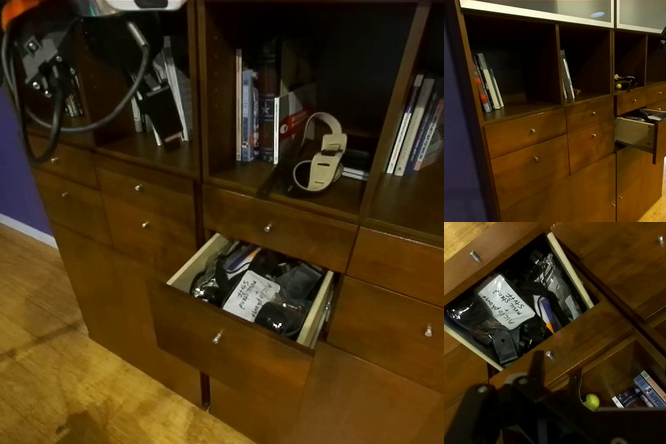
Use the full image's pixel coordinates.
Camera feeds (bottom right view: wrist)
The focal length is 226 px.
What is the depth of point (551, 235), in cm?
42.5
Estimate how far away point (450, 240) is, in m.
1.245
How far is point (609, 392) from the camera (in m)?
0.541
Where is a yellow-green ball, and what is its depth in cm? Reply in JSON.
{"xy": [592, 402], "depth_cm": 51.3}
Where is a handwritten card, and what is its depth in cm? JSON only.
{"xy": [505, 302], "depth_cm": 49.6}
